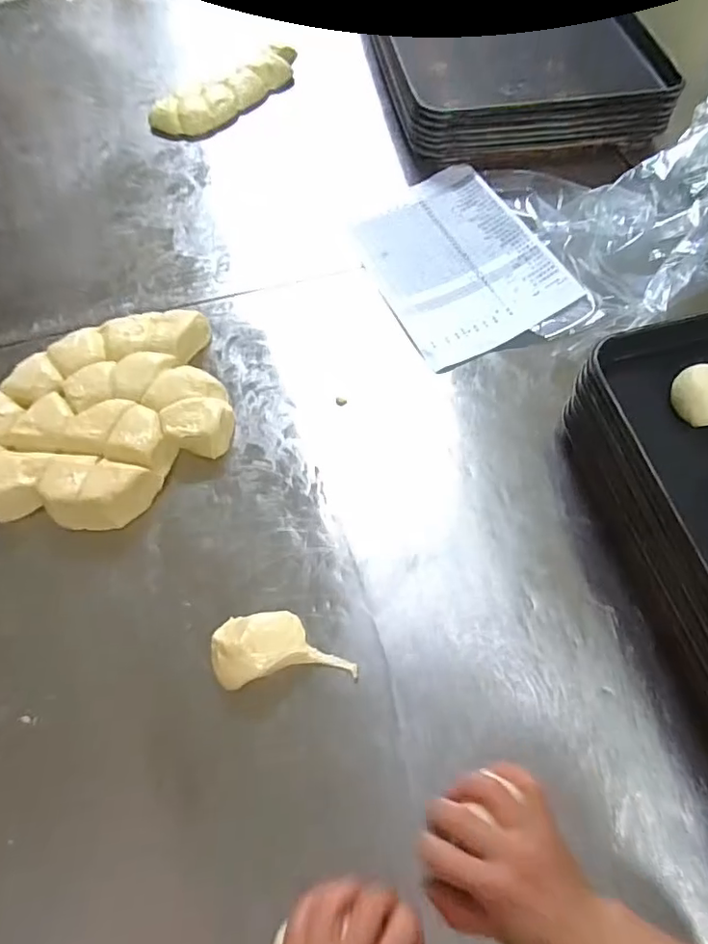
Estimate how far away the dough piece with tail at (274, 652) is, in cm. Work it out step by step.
Endpoints: (215, 677), (354, 663)
Actual size ~ 12.0 cm
Size in pixels = sqrt((354 - 215)**2 + (677 - 663)**2) = 140 px
Focal length ~ 560 px
Distance from the camera = focal length * actual size / size in pixels = 560 * 12.0 / 140 = 48.0 cm
